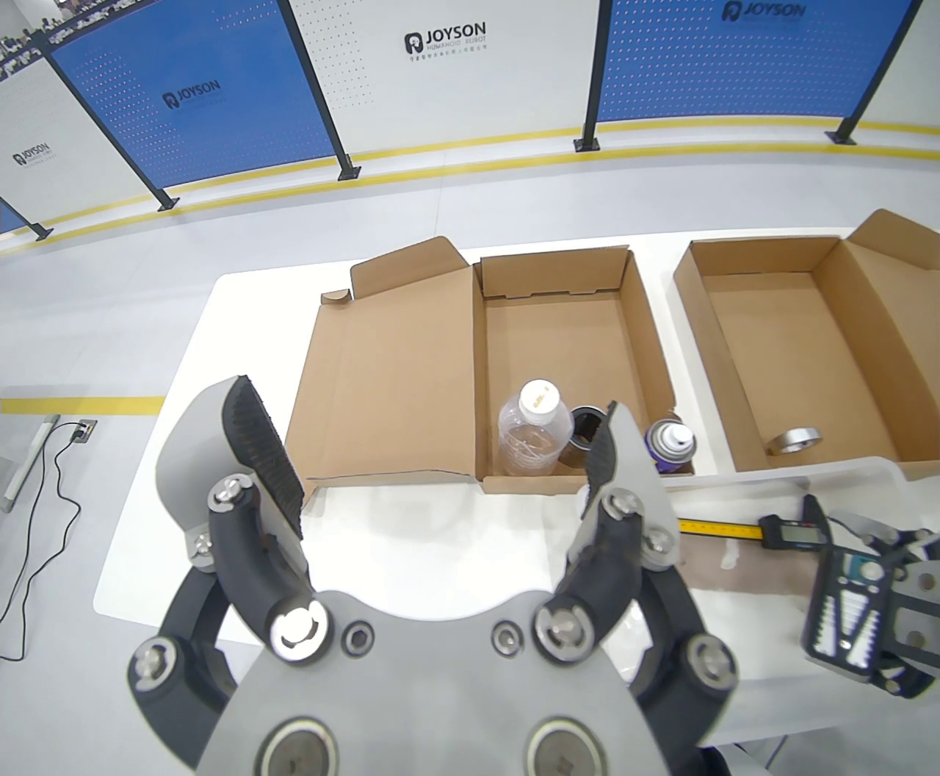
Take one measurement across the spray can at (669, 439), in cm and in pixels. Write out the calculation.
Physical size ~ 4.7 cm
Edge pixels: (661, 420), (682, 467)
Size in the image = sqrt((682 - 661)**2 + (467 - 420)**2) = 51 px
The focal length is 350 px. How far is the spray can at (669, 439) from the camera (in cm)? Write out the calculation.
Depth = focal length * physical size / size in the image = 350 * 4.7 / 51 = 32.3 cm
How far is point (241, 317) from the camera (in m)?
0.62
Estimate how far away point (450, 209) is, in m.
1.94
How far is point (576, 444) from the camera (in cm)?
36.2
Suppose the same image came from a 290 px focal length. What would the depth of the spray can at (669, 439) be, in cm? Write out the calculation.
Depth = focal length * physical size / size in the image = 290 * 4.7 / 51 = 26.7 cm
